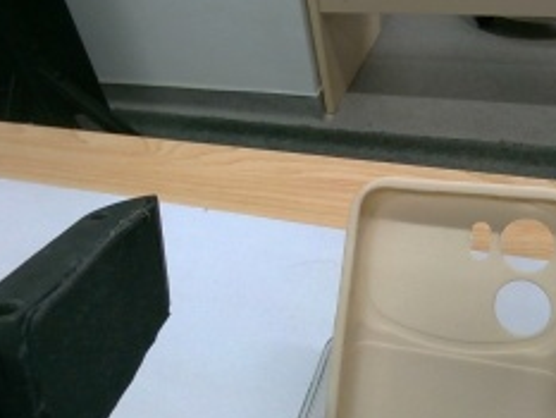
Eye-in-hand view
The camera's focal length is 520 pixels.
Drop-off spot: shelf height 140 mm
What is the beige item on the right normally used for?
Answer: Protecting a phone
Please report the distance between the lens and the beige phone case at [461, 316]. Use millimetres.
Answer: 173
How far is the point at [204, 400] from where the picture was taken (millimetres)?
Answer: 266
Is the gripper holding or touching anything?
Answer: The gripper doesn't appear to be clearly holding anything.
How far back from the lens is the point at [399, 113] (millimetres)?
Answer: 1505
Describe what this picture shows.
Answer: A beige phone case with camera cutouts stands out on the right, with a dark gripper finger on the left, over a white surface with a wood-look strip and a grey floor beyond.
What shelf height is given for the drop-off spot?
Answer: 140 mm
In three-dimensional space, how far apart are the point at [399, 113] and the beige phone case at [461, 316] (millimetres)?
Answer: 1404
